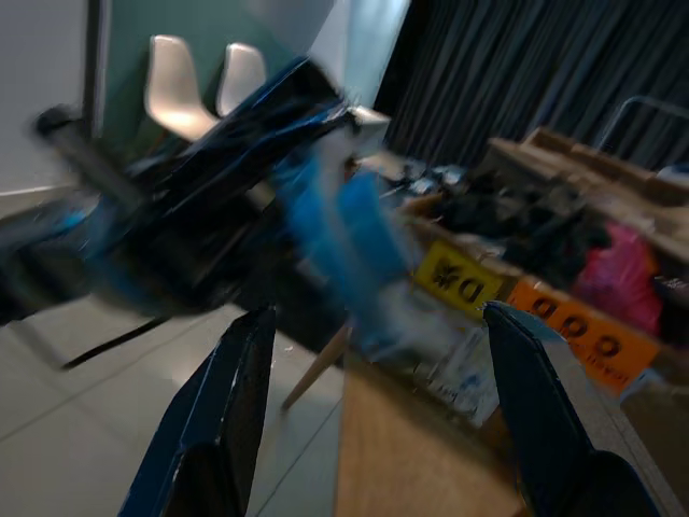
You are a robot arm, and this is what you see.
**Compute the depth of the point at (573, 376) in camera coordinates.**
0.077 meters.

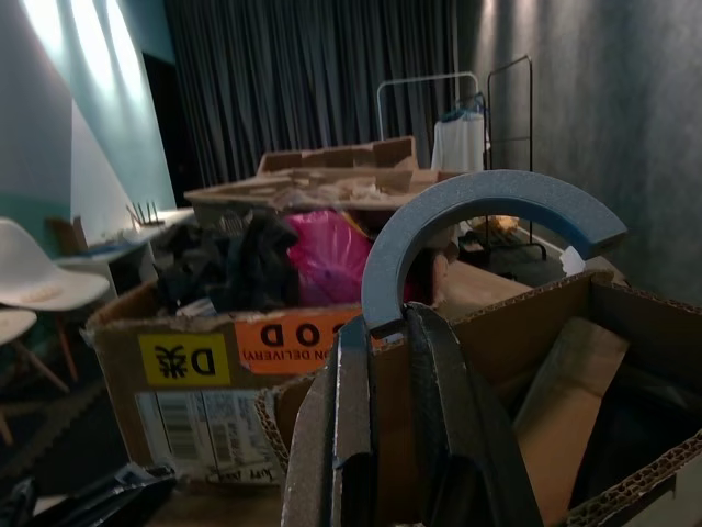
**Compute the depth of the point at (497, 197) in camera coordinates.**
0.110 meters.

